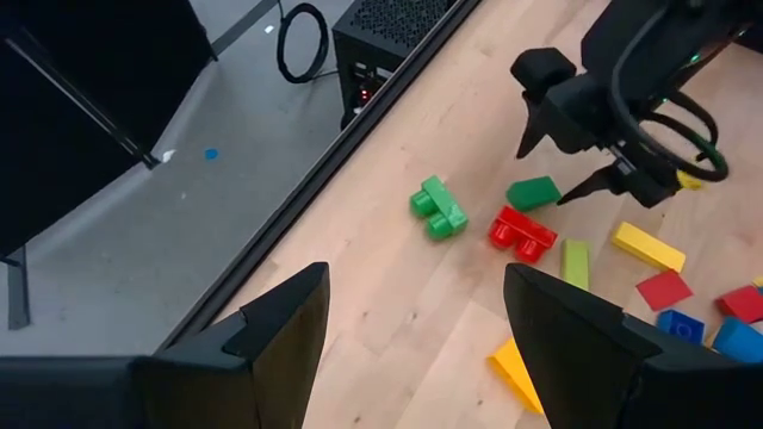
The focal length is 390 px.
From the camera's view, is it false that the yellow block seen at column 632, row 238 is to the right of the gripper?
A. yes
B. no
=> B.
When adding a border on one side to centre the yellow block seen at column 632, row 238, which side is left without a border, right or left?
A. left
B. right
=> A.
